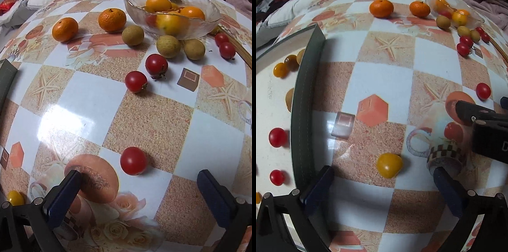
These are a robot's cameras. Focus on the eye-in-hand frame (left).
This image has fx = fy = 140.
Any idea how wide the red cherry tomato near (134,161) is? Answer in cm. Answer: about 2.1 centimeters
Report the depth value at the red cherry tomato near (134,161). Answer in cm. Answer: about 9.6 centimeters
